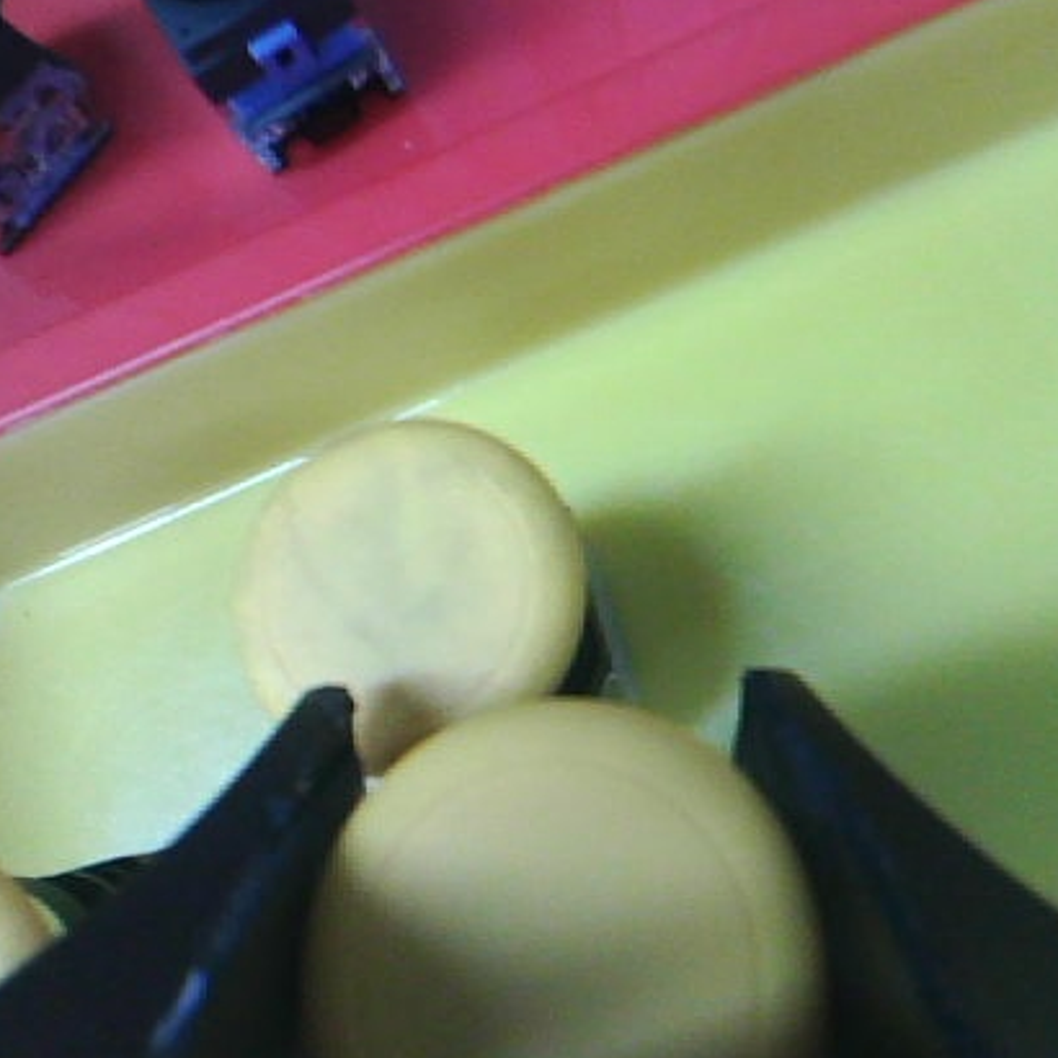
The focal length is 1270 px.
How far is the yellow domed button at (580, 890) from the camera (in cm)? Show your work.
Actual size ≈ 3.4 cm
Edges: (321, 890), (806, 890)
Size in the image = 806 - 321 = 485 px
Distance = focal length · actual size / size in the image = 1270 · 3.4 / 485 = 8.9 cm
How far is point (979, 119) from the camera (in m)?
0.210
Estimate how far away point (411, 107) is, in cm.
23.7
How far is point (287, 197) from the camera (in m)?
0.235
